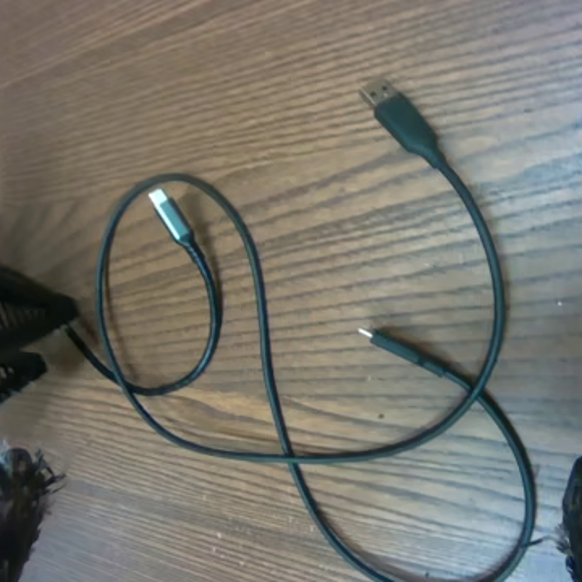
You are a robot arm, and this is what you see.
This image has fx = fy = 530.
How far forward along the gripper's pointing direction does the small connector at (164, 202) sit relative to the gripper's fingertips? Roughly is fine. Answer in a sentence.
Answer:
Projected onto the approach axis, the distance from the fingertips to the small connector at (164, 202) comes to 22 centimetres.
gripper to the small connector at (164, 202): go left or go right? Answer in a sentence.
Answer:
Relative to the gripper, the small connector at (164, 202) is on the left.
